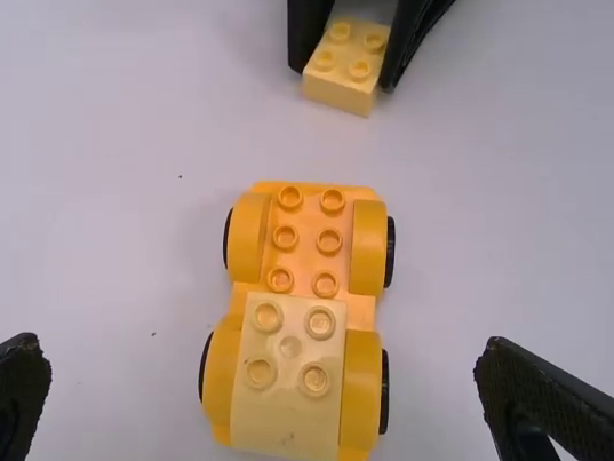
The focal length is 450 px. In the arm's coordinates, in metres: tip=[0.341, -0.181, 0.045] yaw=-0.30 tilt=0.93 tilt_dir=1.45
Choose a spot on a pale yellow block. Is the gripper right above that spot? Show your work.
Pale yellow block: at (287, 389)
Where the gripper would land: (290, 375)
Error right in the picture ≈ -0.001 m
Error up in the picture ≈ -0.003 m
Picture right, in the arm's axes = (cos(yaw), sin(yaw)) = (cos(-0.30), sin(-0.30)) = (0.955, -0.296)
Picture up, in the arm's axes = (-sin(yaw), cos(yaw)) = (0.296, 0.955)
Move = error right · picture right + error up · picture up = -0.001 · (0.955, -0.296) + (-0.003) · (0.296, 0.955) = (-0.002, -0.003) m
New position = tip + move = (0.341, -0.181) + (-0.002, -0.003) = (0.339, -0.184) m
Length of the move = √((-0.002)² + (-0.003)²) = 0.004 m
Lined up (within 0.02 m)? 0.004 < 0.02, so yes
